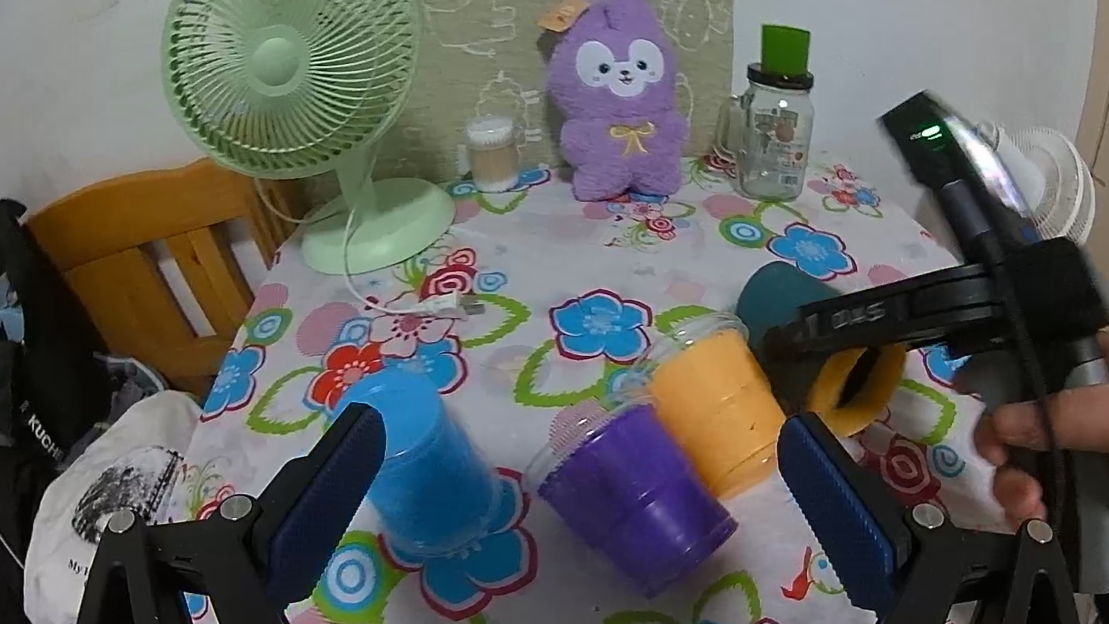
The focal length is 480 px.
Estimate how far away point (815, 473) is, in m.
0.09
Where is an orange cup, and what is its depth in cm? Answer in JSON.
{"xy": [716, 413], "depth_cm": 21.4}
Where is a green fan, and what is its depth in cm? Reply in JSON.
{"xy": [289, 51], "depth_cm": 25.7}
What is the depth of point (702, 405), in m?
0.22
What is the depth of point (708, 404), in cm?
21.7
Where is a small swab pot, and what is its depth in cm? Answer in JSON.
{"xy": [490, 155], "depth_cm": 51.0}
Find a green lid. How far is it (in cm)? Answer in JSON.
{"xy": [785, 50], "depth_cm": 40.2}
